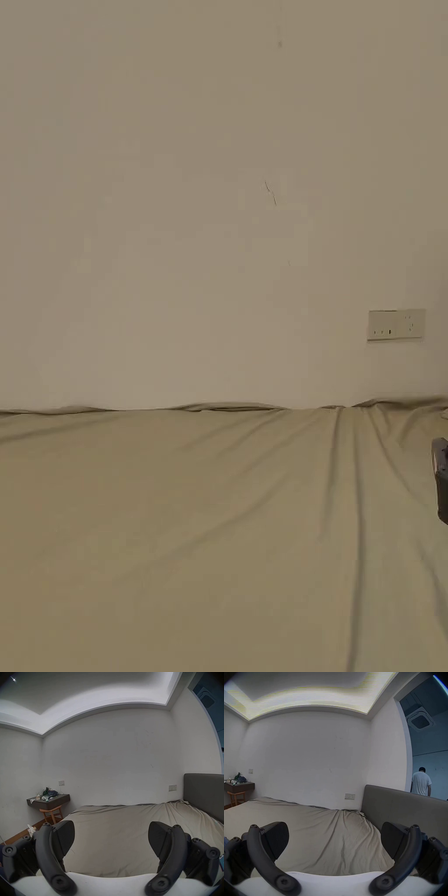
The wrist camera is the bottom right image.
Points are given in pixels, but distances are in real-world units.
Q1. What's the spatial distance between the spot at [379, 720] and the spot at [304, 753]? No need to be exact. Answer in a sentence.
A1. The real-world distance between the spot at [379, 720] and the spot at [304, 753] is approximately 143 cm.

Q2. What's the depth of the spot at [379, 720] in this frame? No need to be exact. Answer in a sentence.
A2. From the lens, the spot at [379, 720] is about 103 cm away.

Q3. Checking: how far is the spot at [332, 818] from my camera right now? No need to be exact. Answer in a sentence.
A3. The camera sees the spot at [332, 818] at a depth of 107 cm.

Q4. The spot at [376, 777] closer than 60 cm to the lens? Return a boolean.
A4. false

